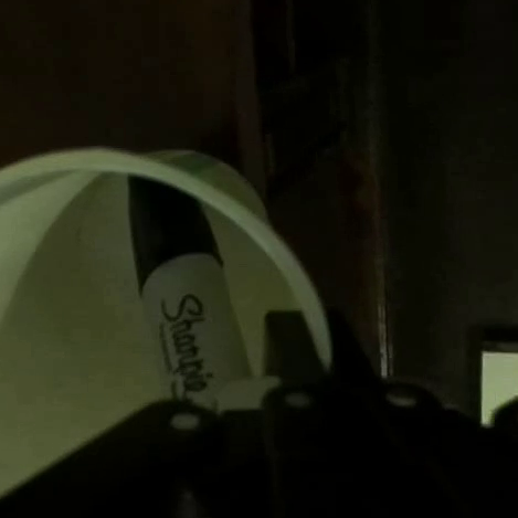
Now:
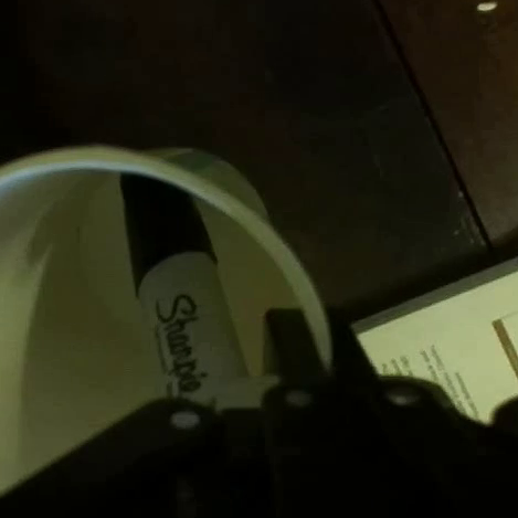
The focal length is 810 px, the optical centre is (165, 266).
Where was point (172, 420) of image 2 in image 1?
on the gripper
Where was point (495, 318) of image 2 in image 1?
out of view
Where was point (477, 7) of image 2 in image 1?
out of view
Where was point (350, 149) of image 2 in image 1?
out of view
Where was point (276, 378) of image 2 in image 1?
on the gripper
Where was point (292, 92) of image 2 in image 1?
out of view
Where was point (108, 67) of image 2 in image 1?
out of view
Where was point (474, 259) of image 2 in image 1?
out of view
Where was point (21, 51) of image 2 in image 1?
out of view
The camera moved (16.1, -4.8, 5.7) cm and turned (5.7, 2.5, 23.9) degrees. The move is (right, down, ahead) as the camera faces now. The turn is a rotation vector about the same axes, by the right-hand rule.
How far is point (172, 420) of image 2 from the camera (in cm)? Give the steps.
Same point in image 1: it moves with the camera, so can't triangulate
Depth by eye ≈ 11.9 cm
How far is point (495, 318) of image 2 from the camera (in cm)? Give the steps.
Same point in image 1: out of view, so can't triangulate
Depth by eye ≈ 40.9 cm
